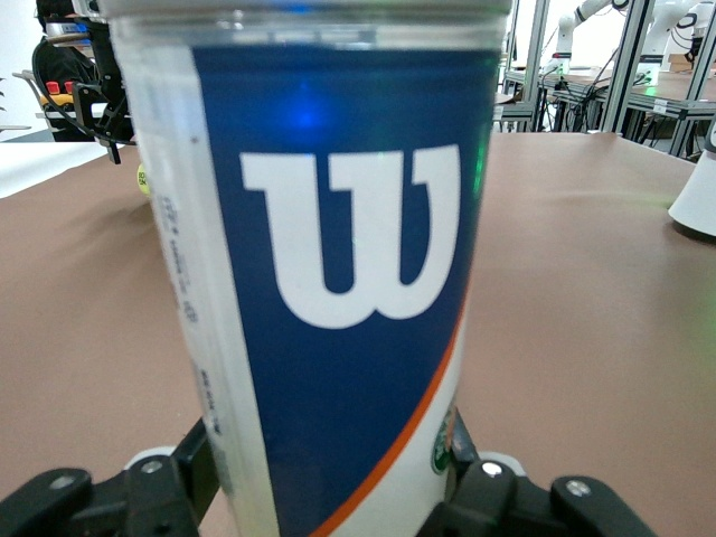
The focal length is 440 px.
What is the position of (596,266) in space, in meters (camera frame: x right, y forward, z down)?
(0.241, 0.441, -0.007)

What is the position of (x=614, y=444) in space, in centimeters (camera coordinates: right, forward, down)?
(14.5, 24.5, 9.8)

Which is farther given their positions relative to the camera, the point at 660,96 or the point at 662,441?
the point at 660,96

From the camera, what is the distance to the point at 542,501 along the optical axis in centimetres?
10.6

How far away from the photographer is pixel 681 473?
22.9 centimetres

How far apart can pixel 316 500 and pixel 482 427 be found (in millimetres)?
182

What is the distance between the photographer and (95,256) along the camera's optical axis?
0.471 m

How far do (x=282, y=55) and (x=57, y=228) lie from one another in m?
0.613

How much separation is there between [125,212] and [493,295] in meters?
0.504

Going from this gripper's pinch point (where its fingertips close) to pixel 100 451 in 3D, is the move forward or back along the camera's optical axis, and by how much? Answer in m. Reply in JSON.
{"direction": "forward", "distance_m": 0.080}

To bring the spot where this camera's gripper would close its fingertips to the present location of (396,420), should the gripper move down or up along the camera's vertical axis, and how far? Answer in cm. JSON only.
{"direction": "up", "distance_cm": 3.0}

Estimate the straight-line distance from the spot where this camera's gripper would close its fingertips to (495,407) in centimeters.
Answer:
14.5

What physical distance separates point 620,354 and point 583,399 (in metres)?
0.067

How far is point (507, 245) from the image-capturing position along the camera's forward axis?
0.489m

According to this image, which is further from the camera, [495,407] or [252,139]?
[495,407]

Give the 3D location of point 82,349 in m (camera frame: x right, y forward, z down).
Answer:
(-0.213, 0.327, 0.058)

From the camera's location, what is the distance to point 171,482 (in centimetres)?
10.3

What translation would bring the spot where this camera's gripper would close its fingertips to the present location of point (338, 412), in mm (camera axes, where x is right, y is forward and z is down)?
(6, -75, -34)

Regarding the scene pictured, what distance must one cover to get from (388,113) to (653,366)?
0.324m

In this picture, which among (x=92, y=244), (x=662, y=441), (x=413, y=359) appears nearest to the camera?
(x=413, y=359)

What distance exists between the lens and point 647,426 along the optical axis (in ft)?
0.841

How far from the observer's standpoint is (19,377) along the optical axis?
30.1 cm

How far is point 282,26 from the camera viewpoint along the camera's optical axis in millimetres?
61

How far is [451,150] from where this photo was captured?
0.076 meters

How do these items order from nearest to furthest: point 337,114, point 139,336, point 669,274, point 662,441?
point 337,114, point 662,441, point 139,336, point 669,274

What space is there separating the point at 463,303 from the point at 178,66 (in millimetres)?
69

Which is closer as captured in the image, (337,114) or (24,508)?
(337,114)
